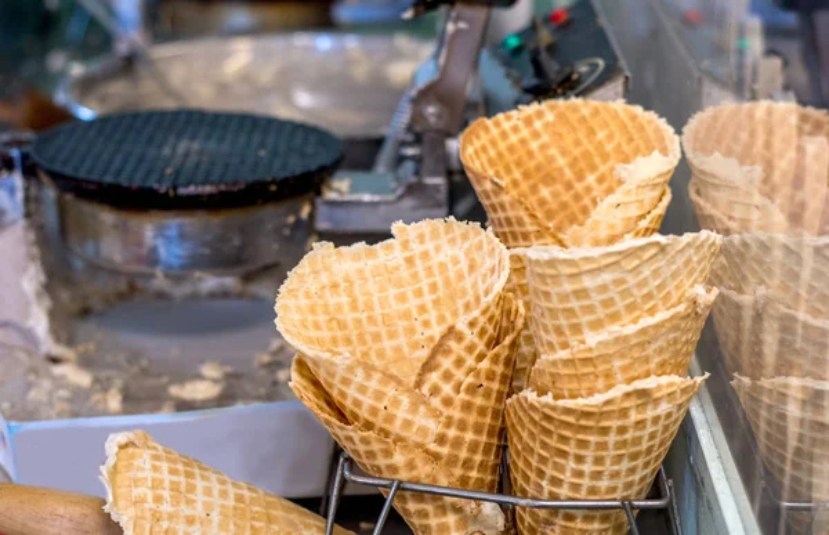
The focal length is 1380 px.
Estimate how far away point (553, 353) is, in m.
0.538
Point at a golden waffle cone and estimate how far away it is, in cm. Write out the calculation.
Pixel: (568, 172)
Edges: (471, 177), (676, 163)
Apparent size = √((676 − 471)² + (177 − 163)²) = 205 px
Actual size ≈ 9.4 cm
Depth = focal length × actual size / apparent size = 1380 × 9.4 / 205 = 63.3 cm
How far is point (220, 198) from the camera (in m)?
0.776
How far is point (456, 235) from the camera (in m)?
0.578
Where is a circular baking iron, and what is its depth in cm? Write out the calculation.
Pixel: (187, 159)
Edges: (35, 159), (341, 156)
Apparent size = √((341 − 35)² + (159 − 156)²) = 306 px
Actual size ≈ 18.1 cm
Depth = focal length × actual size / apparent size = 1380 × 18.1 / 306 = 81.6 cm
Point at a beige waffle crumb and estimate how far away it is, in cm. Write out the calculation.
Pixel: (196, 390)
Edges: (167, 391), (223, 389)
Apparent size = √((223 − 167)² + (391 − 389)²) = 56 px
Actual size ≈ 3.1 cm
Depth = focal length × actual size / apparent size = 1380 × 3.1 / 56 = 76.4 cm
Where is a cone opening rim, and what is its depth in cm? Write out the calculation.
Pixel: (618, 246)
Edges: (525, 256), (720, 235)
Apparent size = √((720 − 525)² + (256 − 235)²) = 196 px
Actual size ≈ 7.5 cm
Depth = focal length × actual size / apparent size = 1380 × 7.5 / 196 = 52.8 cm
